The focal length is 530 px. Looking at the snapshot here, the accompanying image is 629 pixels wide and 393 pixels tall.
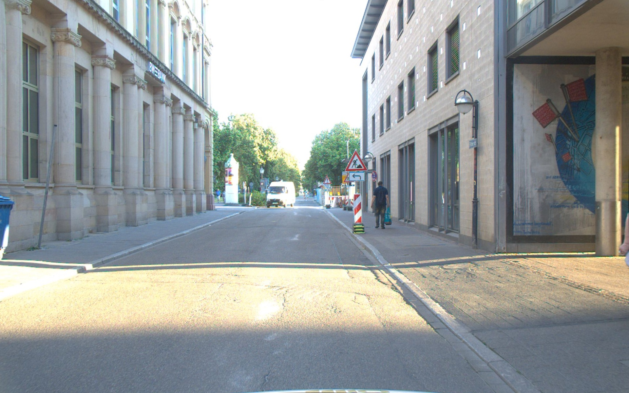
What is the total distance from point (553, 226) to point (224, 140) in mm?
68516

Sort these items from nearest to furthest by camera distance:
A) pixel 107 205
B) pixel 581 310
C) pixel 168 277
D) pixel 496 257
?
1. pixel 581 310
2. pixel 168 277
3. pixel 496 257
4. pixel 107 205

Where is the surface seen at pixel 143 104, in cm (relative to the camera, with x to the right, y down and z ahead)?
(-757, -363, 2273)

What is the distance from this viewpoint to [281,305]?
730 cm

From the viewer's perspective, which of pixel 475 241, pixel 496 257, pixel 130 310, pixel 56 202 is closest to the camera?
pixel 130 310

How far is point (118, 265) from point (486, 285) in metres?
8.04

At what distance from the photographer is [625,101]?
1193 cm

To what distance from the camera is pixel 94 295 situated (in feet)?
27.0

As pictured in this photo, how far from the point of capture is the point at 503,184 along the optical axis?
11837mm

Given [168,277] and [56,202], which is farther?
[56,202]

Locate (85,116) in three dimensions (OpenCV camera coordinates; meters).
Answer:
(-8.12, -2.54, 18.38)

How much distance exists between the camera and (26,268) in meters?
10.7

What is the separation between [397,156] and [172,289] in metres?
17.4

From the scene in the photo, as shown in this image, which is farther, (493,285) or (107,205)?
(107,205)

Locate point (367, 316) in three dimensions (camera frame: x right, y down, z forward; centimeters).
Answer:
(60, 148, 669)

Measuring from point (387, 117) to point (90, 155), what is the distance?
15231mm

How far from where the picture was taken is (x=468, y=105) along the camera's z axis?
1264 centimetres

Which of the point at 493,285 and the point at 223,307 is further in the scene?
the point at 493,285

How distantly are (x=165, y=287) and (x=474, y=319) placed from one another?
513 centimetres

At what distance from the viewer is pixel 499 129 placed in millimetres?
11857

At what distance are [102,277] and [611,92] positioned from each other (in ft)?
36.1

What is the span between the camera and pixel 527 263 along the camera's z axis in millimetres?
10393

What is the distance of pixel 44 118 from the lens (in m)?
15.4
